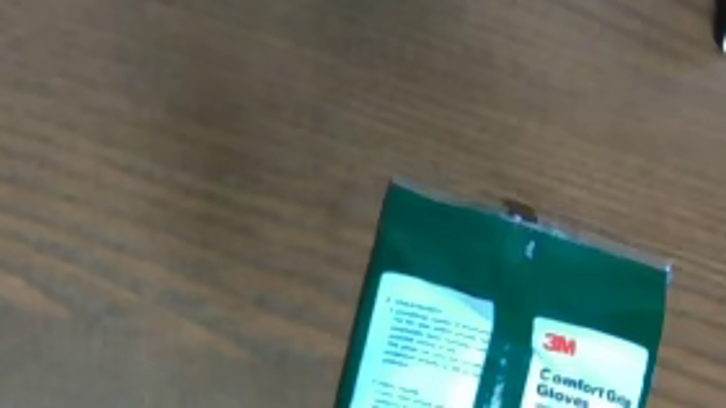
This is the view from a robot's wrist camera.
how far is point [223, 357] from point [6, 275] in real life
In meters, please. A rough figure will do.
Straight line: 0.09 metres.
How far away does point [618, 355] sit from the point where this was shot, in meters? A rough figure will do.
I'd estimate 0.37 metres.
How far away does point [223, 357] sit from the point where this was shot, in meters? A rough figure will do.
It's roughly 0.34 metres from the lens.
Which of these two is further from the camera: point [272, 52], point [6, 275]?
Point [272, 52] is the farther one.
distance point [618, 355] and point [223, 300]
In meters, please. A rough figure will do.
It comes to 0.18 metres.
Find the depth of point [223, 300]. In meters, please. A rough figure will do.
0.35 metres or so.
please estimate depth for point [184, 71]
In meters, please. A rough figure will do.
I'd say 0.37 metres.
